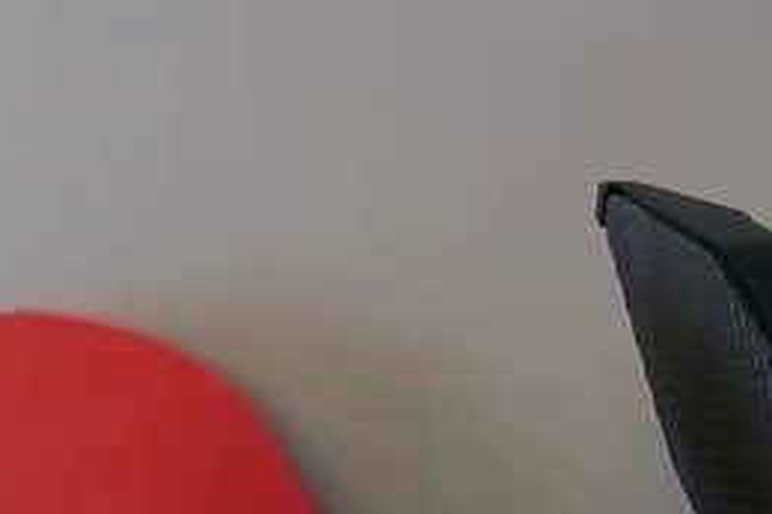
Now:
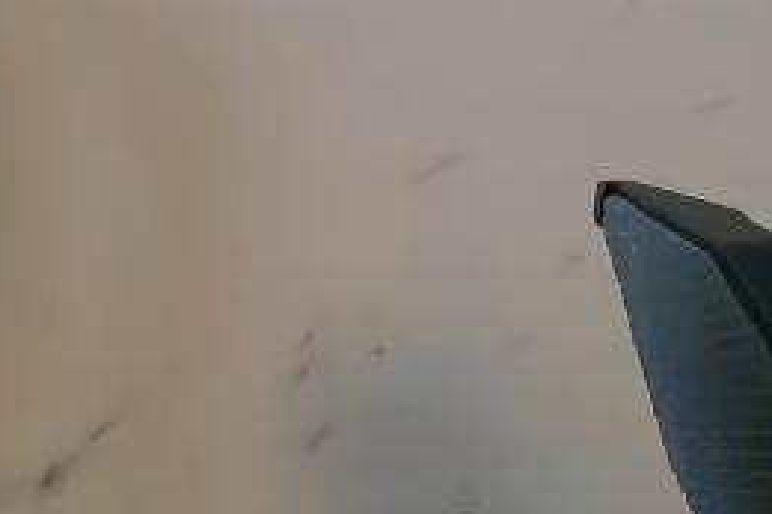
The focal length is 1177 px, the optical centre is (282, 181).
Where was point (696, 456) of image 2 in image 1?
on the gripper
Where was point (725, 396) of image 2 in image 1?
on the gripper
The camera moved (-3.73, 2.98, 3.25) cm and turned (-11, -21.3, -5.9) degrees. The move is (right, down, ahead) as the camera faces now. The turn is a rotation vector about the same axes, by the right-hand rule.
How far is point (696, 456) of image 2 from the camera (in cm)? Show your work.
Match in image 1: it moves with the camera, so can't triangulate
Estimated depth ≈ 11.2 cm
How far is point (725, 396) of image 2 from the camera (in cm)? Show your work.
Match in image 1: it moves with the camera, so can't triangulate
Estimated depth ≈ 10.4 cm
